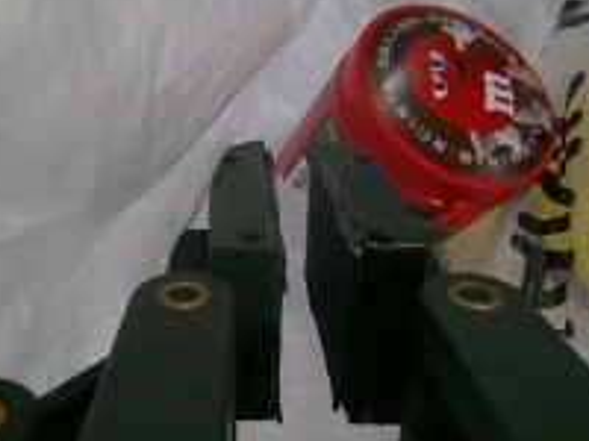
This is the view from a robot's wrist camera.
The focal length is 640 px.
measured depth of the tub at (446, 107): 0.179 m
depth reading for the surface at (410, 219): 0.087 m
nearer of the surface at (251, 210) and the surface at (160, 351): The surface at (160, 351)
